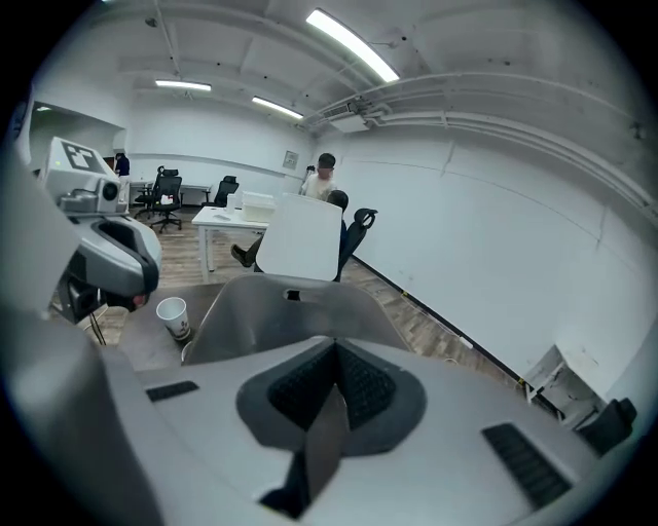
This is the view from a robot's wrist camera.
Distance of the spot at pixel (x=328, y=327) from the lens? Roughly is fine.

0.3 meters.

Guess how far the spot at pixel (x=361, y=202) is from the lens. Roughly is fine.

3.2 meters.

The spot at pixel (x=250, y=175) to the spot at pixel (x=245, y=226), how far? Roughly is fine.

4.0 meters.

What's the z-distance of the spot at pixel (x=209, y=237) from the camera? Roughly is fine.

1.4 meters.

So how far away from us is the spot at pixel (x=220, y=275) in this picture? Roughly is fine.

1.6 meters.

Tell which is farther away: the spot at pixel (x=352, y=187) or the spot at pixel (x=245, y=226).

The spot at pixel (x=352, y=187).

